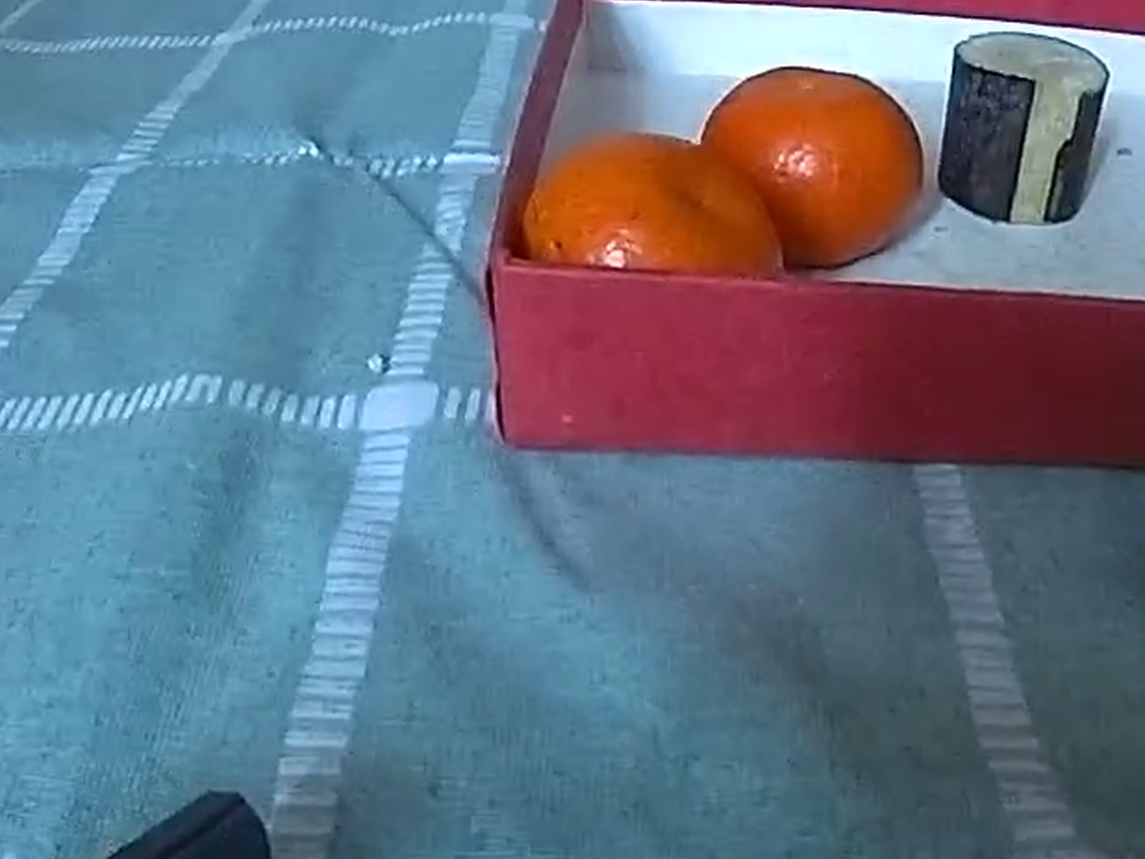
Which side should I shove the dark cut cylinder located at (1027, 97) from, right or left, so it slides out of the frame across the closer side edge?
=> left
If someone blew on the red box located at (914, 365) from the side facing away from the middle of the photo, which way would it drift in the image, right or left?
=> left
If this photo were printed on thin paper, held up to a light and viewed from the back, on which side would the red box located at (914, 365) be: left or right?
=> left
